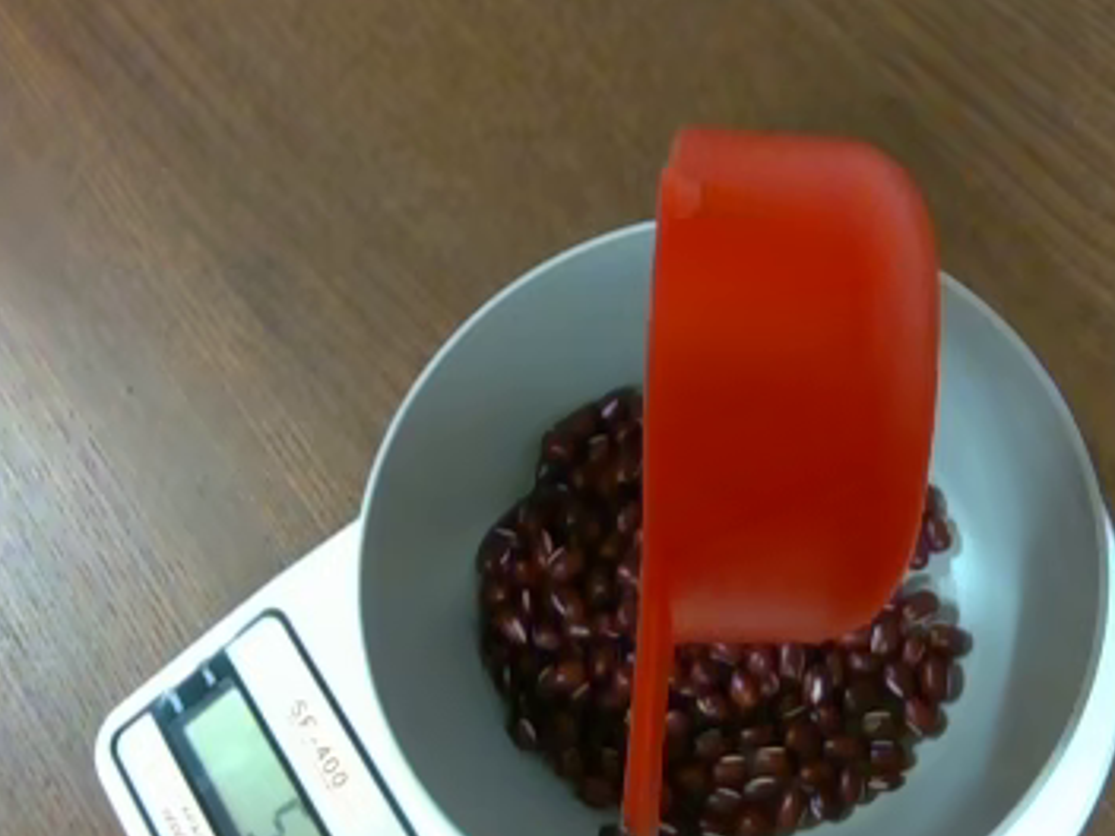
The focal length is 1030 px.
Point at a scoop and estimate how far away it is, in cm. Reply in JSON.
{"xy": [799, 299], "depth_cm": 9.4}
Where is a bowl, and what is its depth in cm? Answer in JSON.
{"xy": [552, 346], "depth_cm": 19.3}
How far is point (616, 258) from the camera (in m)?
0.181
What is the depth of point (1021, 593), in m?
0.182
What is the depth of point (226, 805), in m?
0.235
